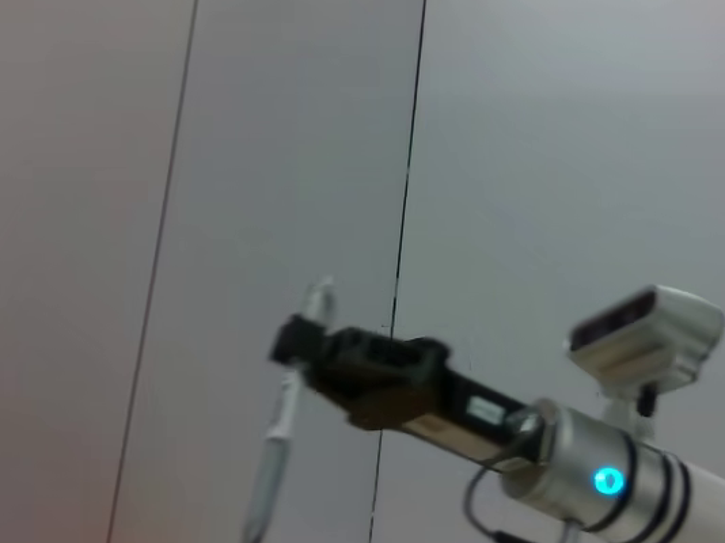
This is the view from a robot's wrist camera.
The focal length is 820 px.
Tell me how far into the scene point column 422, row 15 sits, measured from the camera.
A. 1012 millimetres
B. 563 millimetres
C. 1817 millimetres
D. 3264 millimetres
A.
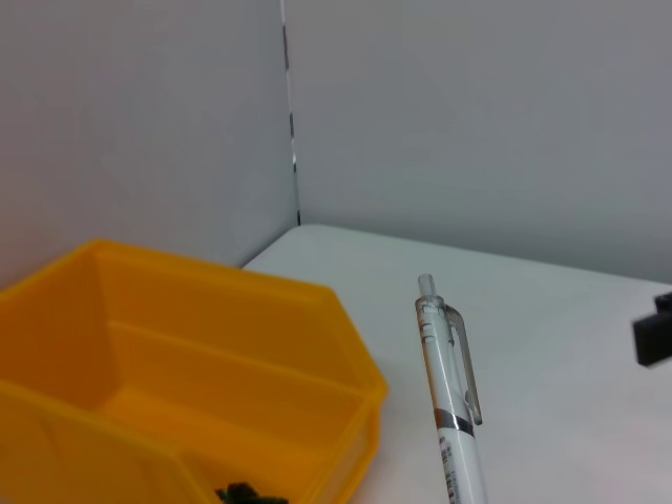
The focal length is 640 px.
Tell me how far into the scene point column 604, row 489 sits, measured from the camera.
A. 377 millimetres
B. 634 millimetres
A.
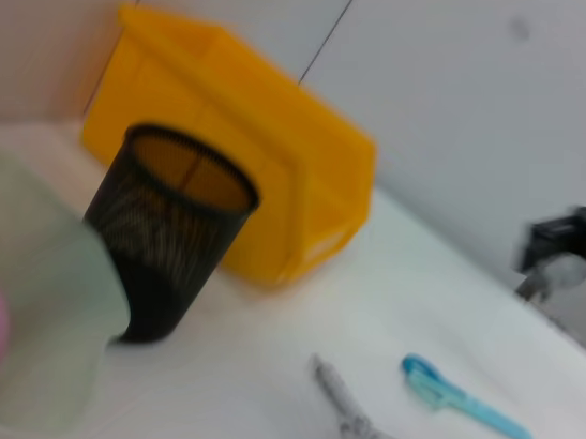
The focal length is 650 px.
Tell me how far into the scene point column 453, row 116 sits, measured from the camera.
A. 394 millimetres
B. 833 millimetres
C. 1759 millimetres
B.
